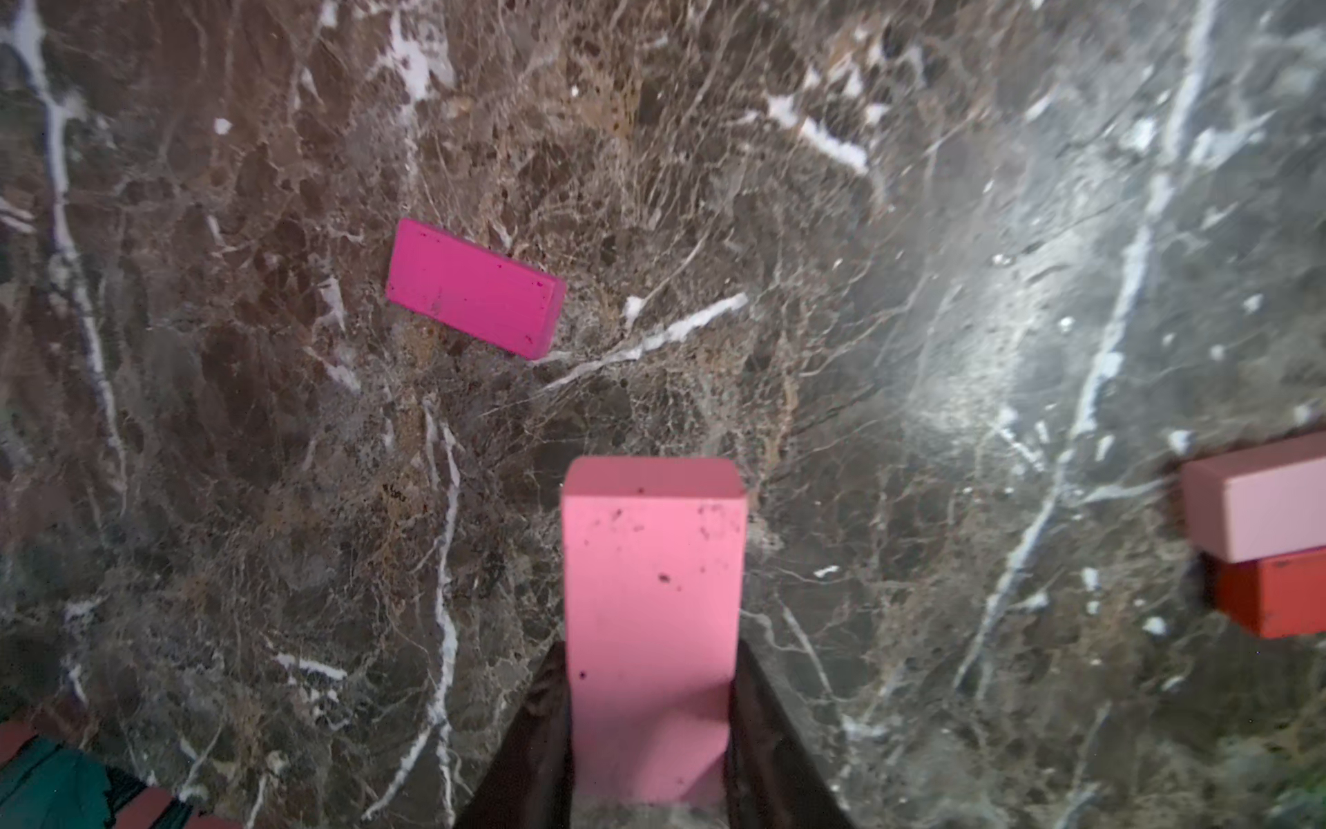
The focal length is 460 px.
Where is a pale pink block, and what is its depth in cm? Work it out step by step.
Pixel: (656, 732)
Opposite edges: (566, 630), (737, 630)
Apparent span = 737 - 566 = 171 px
Actual span: about 2.6 cm
Depth = focal length * actual span / apparent span = 460 * 2.6 / 171 = 7.0 cm
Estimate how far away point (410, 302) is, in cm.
17.1
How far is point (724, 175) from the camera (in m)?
0.16
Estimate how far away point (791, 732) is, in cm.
6.9
